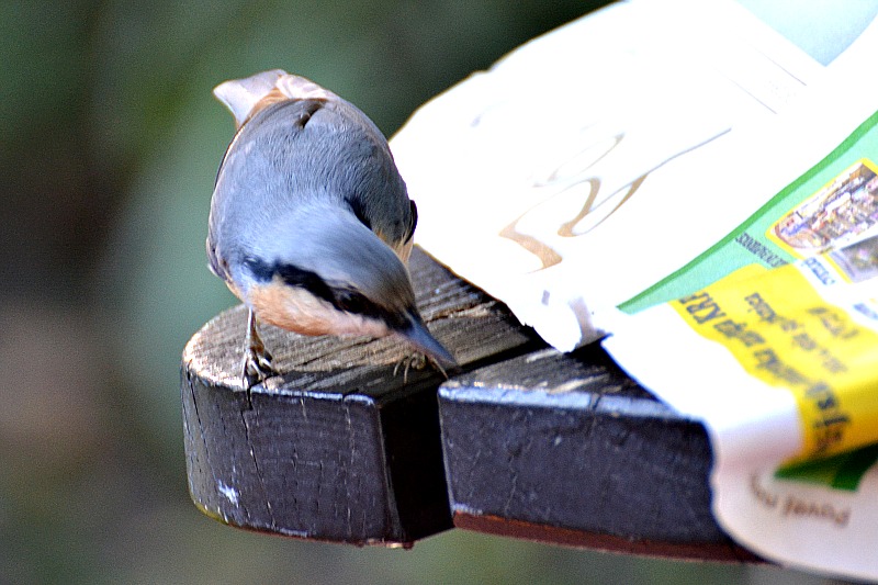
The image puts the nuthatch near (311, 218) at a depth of 64.4 cm.
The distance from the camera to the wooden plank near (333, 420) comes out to 55.4 cm.
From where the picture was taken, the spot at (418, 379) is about 54.9 cm away.
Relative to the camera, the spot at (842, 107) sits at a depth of 61.2 cm.
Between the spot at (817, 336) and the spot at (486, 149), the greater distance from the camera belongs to the spot at (486, 149).
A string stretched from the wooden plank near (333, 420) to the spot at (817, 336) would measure 15.5 cm.
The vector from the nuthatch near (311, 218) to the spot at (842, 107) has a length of 19.7 cm.
